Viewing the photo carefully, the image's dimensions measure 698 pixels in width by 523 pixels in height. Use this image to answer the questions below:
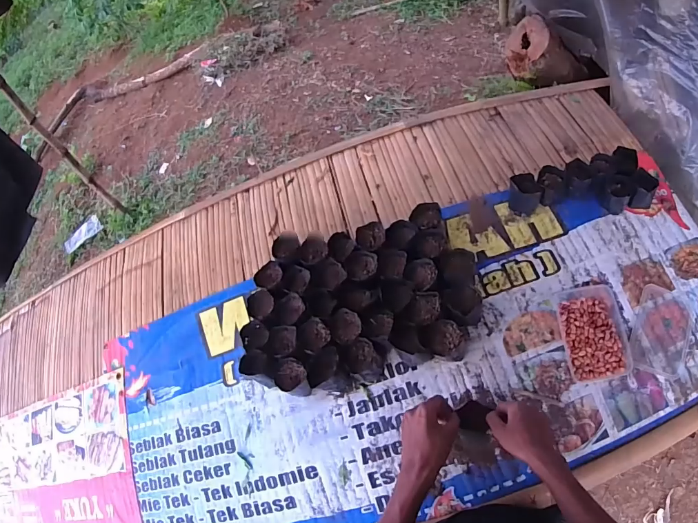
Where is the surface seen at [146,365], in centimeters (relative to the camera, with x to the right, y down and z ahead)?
(-49.4, 23.5, 90.8)

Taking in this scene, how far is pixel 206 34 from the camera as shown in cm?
437.6

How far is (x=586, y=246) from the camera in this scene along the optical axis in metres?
0.74

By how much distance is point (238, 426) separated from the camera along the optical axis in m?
0.77

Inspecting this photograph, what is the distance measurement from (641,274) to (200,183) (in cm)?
258.7

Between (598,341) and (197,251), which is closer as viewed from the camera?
(598,341)

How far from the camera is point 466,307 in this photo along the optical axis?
693 millimetres

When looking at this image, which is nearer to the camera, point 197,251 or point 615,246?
point 615,246

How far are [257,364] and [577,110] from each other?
0.95m

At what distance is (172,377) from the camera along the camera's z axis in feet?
2.87

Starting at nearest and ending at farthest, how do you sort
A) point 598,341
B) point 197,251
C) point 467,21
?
point 598,341
point 197,251
point 467,21

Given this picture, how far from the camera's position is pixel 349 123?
8.056ft

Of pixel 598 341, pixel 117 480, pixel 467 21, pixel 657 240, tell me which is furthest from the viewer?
pixel 467 21

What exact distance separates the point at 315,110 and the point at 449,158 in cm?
194.9

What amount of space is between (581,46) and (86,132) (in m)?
5.01

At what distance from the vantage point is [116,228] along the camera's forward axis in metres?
2.68

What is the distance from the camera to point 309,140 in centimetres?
253.9

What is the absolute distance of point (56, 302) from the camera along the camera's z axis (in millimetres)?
1146

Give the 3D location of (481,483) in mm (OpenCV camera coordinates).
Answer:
(208, 372, 609)

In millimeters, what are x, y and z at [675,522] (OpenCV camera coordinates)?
(1101, 934, 938)

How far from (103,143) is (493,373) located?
4.36 metres

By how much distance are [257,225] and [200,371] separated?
36.0 cm

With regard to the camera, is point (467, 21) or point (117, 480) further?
point (467, 21)
